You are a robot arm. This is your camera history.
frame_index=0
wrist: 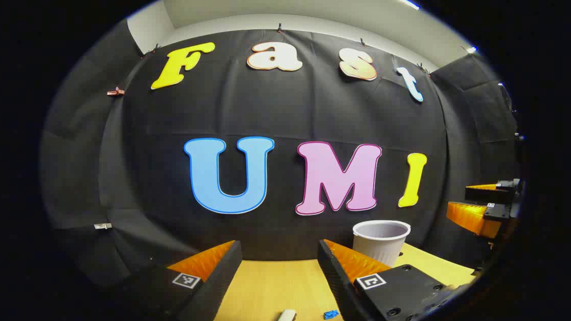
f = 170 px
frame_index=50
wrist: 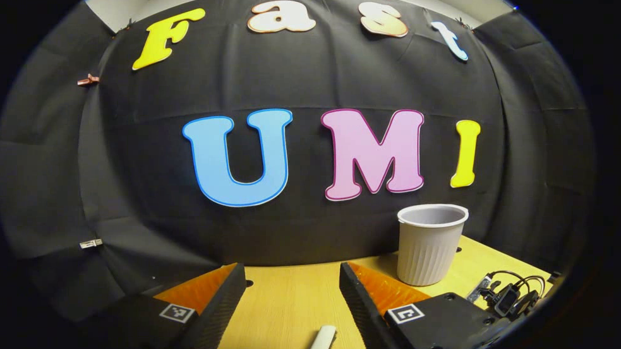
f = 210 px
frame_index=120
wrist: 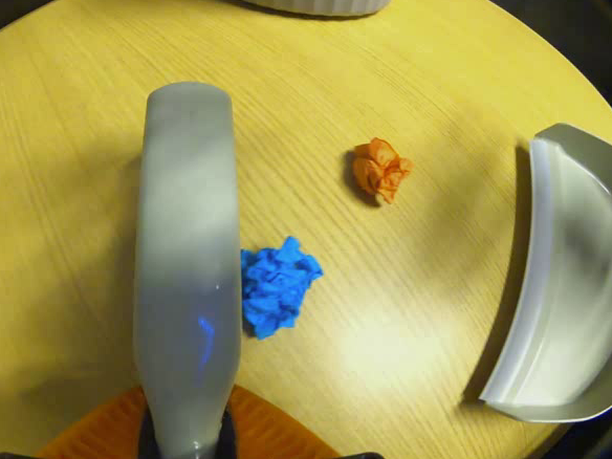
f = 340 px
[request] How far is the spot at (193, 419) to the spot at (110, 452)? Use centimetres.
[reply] 2.7 cm
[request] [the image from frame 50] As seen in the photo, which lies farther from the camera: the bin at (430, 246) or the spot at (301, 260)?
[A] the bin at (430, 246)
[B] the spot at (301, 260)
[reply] B
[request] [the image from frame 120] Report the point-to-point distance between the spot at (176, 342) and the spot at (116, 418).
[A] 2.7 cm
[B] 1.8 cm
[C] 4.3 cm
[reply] C
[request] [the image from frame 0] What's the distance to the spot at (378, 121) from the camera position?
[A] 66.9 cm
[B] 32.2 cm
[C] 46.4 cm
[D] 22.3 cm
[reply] A
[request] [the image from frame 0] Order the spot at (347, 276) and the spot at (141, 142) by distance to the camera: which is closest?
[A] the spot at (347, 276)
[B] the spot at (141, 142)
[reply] A
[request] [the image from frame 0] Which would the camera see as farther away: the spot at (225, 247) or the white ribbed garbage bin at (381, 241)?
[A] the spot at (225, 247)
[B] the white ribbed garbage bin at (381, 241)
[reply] B
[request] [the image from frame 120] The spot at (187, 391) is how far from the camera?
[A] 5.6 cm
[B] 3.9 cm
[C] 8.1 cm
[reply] C
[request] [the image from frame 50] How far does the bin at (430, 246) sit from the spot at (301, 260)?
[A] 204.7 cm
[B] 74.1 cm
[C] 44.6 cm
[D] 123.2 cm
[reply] C
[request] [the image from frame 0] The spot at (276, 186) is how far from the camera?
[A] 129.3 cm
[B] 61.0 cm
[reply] B
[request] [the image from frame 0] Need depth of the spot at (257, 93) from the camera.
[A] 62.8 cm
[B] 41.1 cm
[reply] A
